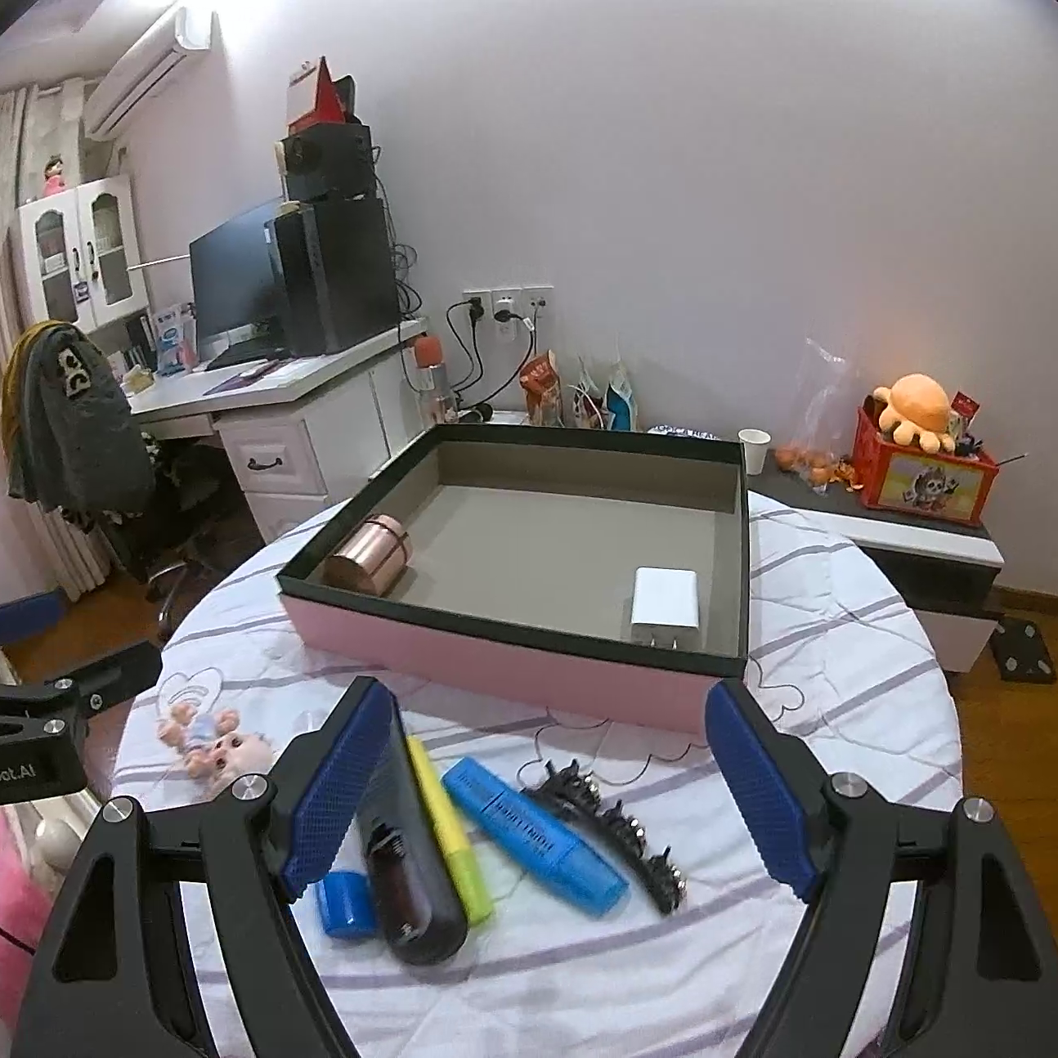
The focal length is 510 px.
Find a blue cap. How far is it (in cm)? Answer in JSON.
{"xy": [347, 916], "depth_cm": 15.8}
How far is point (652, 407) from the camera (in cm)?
121.7
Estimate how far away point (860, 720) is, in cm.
23.0
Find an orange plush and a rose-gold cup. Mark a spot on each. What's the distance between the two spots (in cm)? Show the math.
Orange plush: at (915, 410), depth: about 80.8 cm
Rose-gold cup: at (374, 553), depth: about 33.3 cm
Offset in the image plane: about 93.3 cm
Depth offset = 80.8 - 33.3 = 47.5 cm
Straight-line distance = sqrt(offset in the image plane^2 + depth offset^2) = sqrt(93.3^2 + 47.5^2) = 104.7 cm
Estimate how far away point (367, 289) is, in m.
1.057
